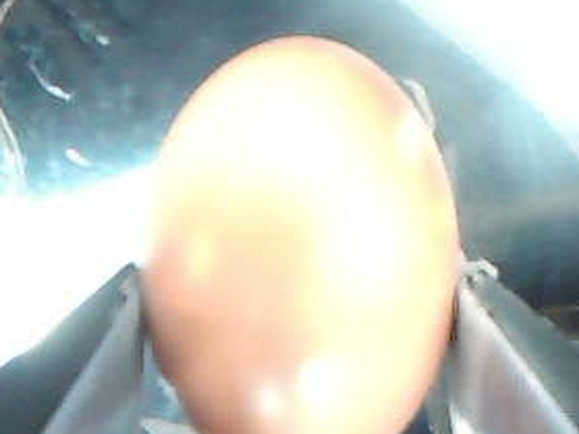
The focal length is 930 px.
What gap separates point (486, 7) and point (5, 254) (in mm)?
100

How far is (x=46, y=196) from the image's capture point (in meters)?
0.176

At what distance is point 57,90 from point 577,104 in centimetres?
9.6

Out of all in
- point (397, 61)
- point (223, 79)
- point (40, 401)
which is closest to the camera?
point (40, 401)

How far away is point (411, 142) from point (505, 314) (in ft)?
0.079

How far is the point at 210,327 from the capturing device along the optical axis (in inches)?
4.39

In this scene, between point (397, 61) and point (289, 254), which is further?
point (397, 61)

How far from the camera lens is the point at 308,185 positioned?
0.109 metres

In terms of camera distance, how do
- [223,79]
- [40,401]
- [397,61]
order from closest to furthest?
[40,401], [223,79], [397,61]

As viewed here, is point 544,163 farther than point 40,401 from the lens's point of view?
Yes

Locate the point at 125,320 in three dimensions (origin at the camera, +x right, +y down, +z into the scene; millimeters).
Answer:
(-20, 12, 116)

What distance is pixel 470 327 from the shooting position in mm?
120

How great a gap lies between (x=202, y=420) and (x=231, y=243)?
0.073 feet

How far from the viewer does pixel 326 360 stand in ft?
0.357

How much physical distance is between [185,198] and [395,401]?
3.5cm

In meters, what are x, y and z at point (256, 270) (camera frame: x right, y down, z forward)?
(-0.004, 0.006, 0.109)

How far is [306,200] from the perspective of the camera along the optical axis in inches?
4.27

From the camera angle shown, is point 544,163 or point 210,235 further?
point 544,163

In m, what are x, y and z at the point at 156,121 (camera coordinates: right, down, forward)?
(-0.025, -0.018, 0.173)

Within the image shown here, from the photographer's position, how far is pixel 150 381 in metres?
0.166

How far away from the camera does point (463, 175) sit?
0.170m

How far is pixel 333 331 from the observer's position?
0.109 meters

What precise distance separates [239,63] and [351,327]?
0.122ft
